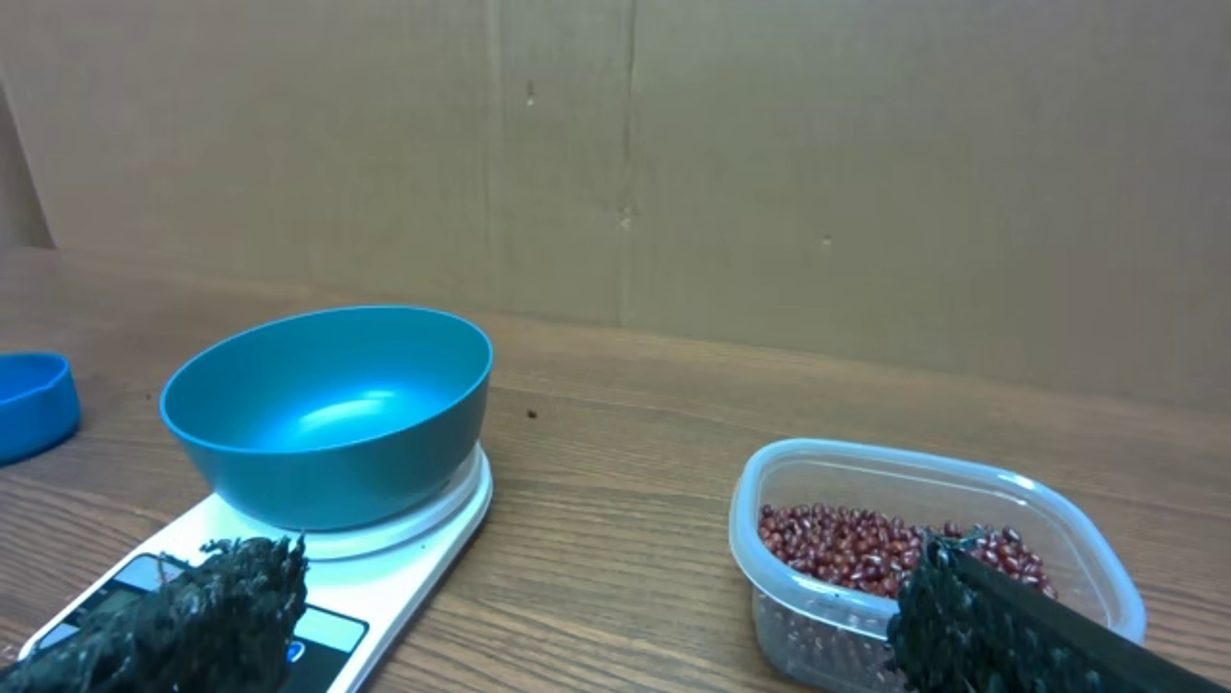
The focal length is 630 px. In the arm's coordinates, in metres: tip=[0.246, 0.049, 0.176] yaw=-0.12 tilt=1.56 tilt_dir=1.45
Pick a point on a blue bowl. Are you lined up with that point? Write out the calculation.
Blue bowl: pixel (322, 410)
Going straight down, the gripper lands: below the image
Offset right in the image ≈ -0.181 m
Offset up in the image ≈ 0.270 m
Image right, in the arm's axes = (cos(yaw), sin(yaw)) = (cos(-0.12), sin(-0.12)) = (0.993, -0.120)
Image up, in the arm's axes = (-sin(yaw), cos(yaw)) = (0.120, 0.993)
Move = offset right × image right + offset up × image up = -0.181 × (0.993, -0.120) + 0.270 × (0.120, 0.993) = (-0.147, 0.290) m
New position = tip + move = (0.246, 0.049) + (-0.147, 0.290) = (0.099, 0.339) m
Length of the move = √((-0.147)² + 0.290²) = 0.325 m
Lined up (within 0.02 m)? 0.325 ≥ 0.02, so no
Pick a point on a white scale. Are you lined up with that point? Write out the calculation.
White scale: pixel (377, 566)
Going straight down, the gripper lands: below the image
Offset right in the image ≈ -0.111 m
Offset up in the image ≈ 0.164 m
Image right, in the arm's axes = (cos(yaw), sin(yaw)) = (cos(-0.12), sin(-0.12)) = (0.993, -0.120)
Image up, in the arm's axes = (-sin(yaw), cos(yaw)) = (0.120, 0.993)
Move = offset right × image right + offset up × image up = -0.111 × (0.993, -0.120) + 0.164 × (0.120, 0.993) = (-0.091, 0.176) m
New position = tip + move = (0.246, 0.049) + (-0.091, 0.176) = (0.155, 0.225) m
Length of the move = √((-0.091)² + 0.176²) = 0.198 m
Lined up (within 0.02 m)? 0.198 ≥ 0.02, so no
